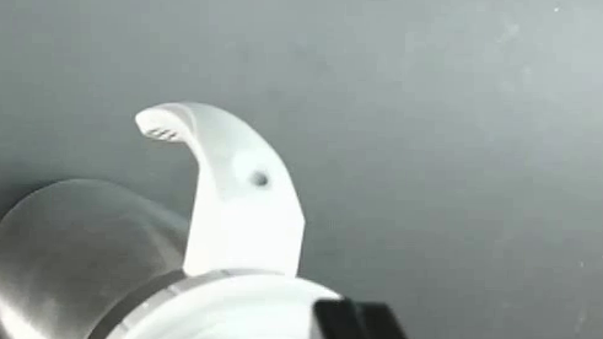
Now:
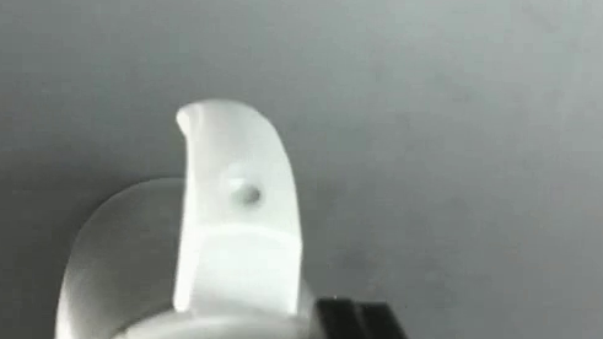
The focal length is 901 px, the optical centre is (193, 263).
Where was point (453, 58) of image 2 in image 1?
[306, 32]
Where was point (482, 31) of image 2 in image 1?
[325, 5]
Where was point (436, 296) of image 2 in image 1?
[327, 247]
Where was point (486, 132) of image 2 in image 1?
[345, 93]
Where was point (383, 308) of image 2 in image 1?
on the gripper
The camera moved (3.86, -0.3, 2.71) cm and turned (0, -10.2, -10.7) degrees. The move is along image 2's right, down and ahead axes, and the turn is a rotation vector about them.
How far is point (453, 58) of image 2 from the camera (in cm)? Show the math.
In image 1: (306, 32)
Lens distortion: small
With the camera's turn undone = (306, 32) rotated by (0, 10.2, 10.7) degrees = (517, 63)
Disparity in x = 517 - 453 = 64 px
Pixels from centre = 517 - 193 = 324 px
Depth = (focal length × move right - pixels from centre × move ahead) / disparity = (901 × 3.86 - 324 × 2.71) / 64 = (3477.86 - 878.04) / 64 = 2599.82 / 64 = 40.6 cm
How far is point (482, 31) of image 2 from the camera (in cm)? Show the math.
In image 1: (325, 5)
Lens distortion: small
With the camera's turn undone = (325, 5) rotated by (0, 10.2, 10.7) degrees = (543, 38)
Disparity in x = 543 - 482 = 61 px
Pixels from centre = 543 - 193 = 350 px
Depth = (focal length × move right - pixels from centre × move ahead) / disparity = (901 × 3.86 - 350 × 2.71) / 61 = (3477.86 - 948.5) / 61 = 2529.36 / 61 = 41.5 cm
